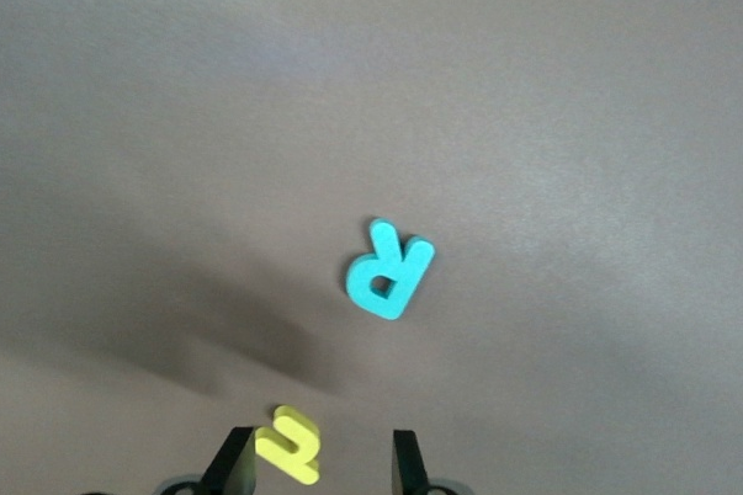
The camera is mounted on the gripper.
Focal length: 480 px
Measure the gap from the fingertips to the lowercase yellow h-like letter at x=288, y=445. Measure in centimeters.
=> 4.6
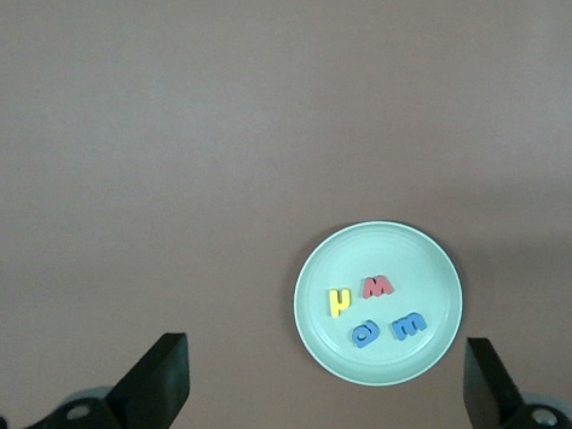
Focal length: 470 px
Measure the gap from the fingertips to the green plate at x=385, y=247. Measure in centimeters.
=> 41.0
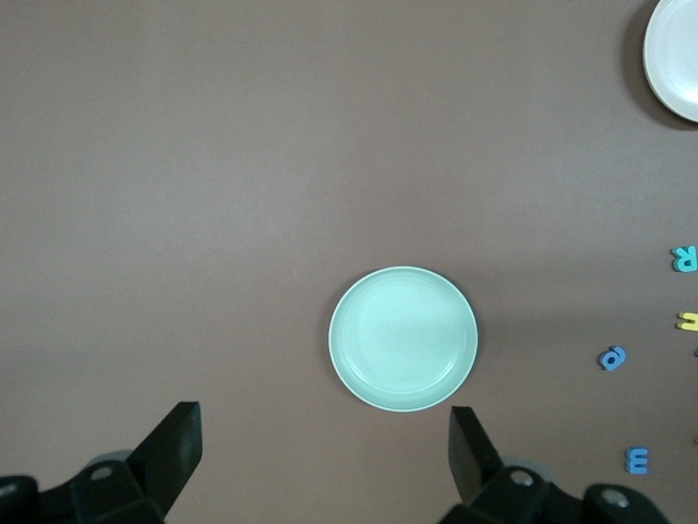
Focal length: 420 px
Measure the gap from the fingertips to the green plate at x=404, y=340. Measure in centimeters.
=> 43.3
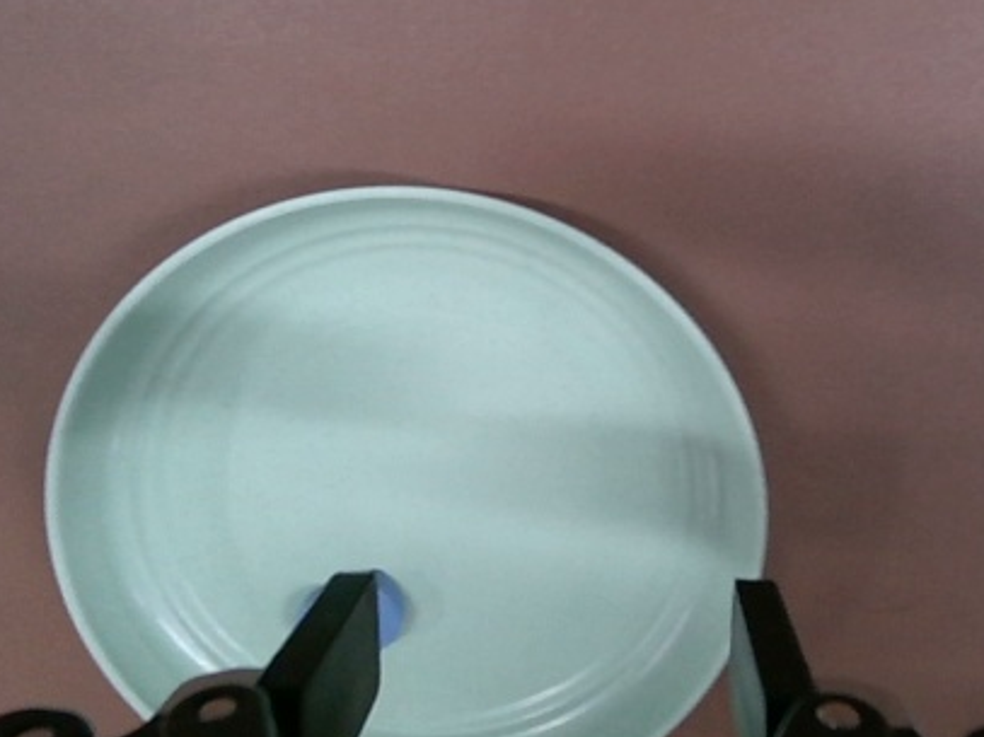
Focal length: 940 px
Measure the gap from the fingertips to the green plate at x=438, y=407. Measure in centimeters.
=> 12.3
